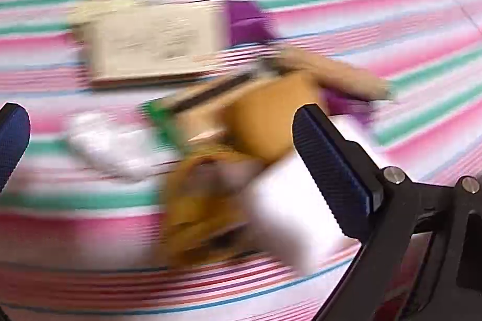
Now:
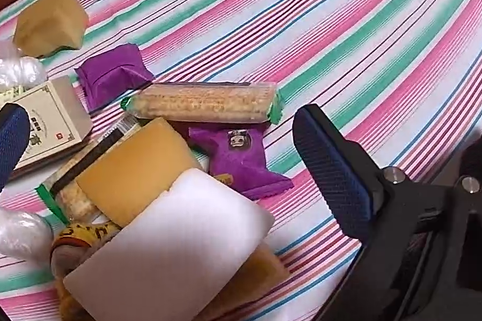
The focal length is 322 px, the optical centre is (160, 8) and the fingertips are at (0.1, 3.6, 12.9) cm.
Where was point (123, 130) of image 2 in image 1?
[260, 73]
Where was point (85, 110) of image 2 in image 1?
[214, 45]
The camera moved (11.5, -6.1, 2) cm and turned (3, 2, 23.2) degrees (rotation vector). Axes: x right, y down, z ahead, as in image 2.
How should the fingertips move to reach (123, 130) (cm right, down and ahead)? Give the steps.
In image 1: (260, 73)
Lens distortion: small
Corrected for the turn = (260, 73) rotated by (-3, -2, -23.2) degrees = (270, 47)
Shift in x = 270 - 123 = 147 px
Pixels from centre = 270 - 160 = 110 px
Depth = (focal length × move right - pixels from centre × move ahead) / shift = (322 × 11.5 - 110 × 2) / 147 = (3703 - 220) / 147 = 3483 / 147 = 23.7 cm
Right of the camera ≈ -2.9 cm
Down from the camera ≈ 9.5 cm
From the fingertips = (right, down, depth) - fingertips = (-2.9, 9.5, 23.7) - (0.1, 3.6, 12.9) = (-3.0, 5.9, 10.8) cm
Would the fingertips close on that exact spot? no
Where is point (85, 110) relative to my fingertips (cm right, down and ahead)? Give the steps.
In image 1: (214, 45)
Lens distortion: small
Corrected for the turn = (214, 45) rotated by (-3, -2, -23.2) degrees = (217, 39)
Shift in x = 217 - 85 = 132 px
Pixels from centre = 217 - 160 = 57 px
Depth = (focal length × move right - pixels from centre × move ahead) / shift = (322 × 11.5 - 57 × 2) / 132 = (3703 - 114) / 132 = 3589 / 132 = 27.2 cm
Right of the camera ≈ -6.6 cm
Down from the camera ≈ 9.1 cm
From the fingertips = (right, down, depth) - fingertips = (-6.6, 9.1, 27.2) - (0.1, 3.6, 12.9) = (-6.7, 5.5, 14.3) cm
Would the fingertips close on that exact spot? no
